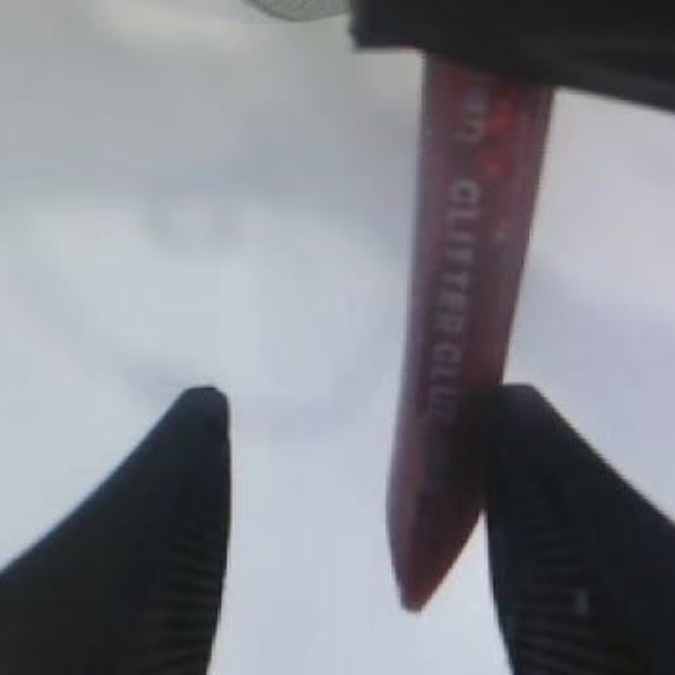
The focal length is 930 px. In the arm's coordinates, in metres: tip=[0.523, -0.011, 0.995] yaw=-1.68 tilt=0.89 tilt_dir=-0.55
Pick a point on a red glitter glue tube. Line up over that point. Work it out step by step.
Red glitter glue tube: at (464, 352)
Where the gripper would land: (13, 550)
Gap right in the picture ≈ 0.007 m
Gap up in the picture ≈ 0.011 m
Picture right, in the arm's axes = (cos(yaw), sin(yaw)) = (cos(-1.68), sin(-1.68)) = (-0.109, -0.994)
Picture up, in the arm's axes = (-sin(yaw), cos(yaw)) = (0.994, -0.109)
Move = gap right × picture right + gap up × picture up = 0.007 × (-0.109, -0.994) + 0.011 × (0.994, -0.109) = (0.010, -0.008) m
New position = tip + move = (0.523, -0.011) + (0.010, -0.008) = (0.533, -0.019) m
Length of the move = √(0.010² + (-0.008)²) = 0.013 m
Lined up before moving (within 0.02 m)? 0.013 < 0.02, so yes
